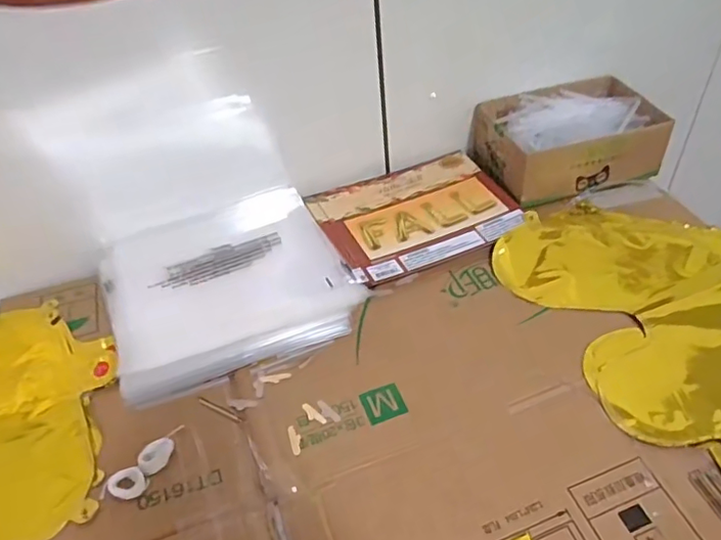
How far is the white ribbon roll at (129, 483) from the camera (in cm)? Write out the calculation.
Opposite edges: (105, 483), (148, 483)
Physical size ≈ 3.3 cm
Size in pixels = 148 - 105 = 43 px
Focal length ≈ 580 px
Distance from the camera = focal length · physical size / size in pixels = 580 · 3.3 / 43 = 44.5 cm
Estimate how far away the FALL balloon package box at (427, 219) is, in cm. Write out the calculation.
Opposite edges: (331, 243), (504, 190)
Physical size ≈ 20.5 cm
Size in pixels = √((504 - 331)² + (243 - 190)²) = 181 px
Distance from the camera = focal length · physical size / size in pixels = 580 · 20.5 / 181 = 65.7 cm
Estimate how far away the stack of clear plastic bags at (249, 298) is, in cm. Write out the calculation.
Opposite edges: (117, 373), (367, 289)
Physical size ≈ 26.3 cm
Size in pixels = √((367 - 117)² + (373 - 289)²) = 264 px
Distance from the camera = focal length · physical size / size in pixels = 580 · 26.3 / 264 = 57.8 cm
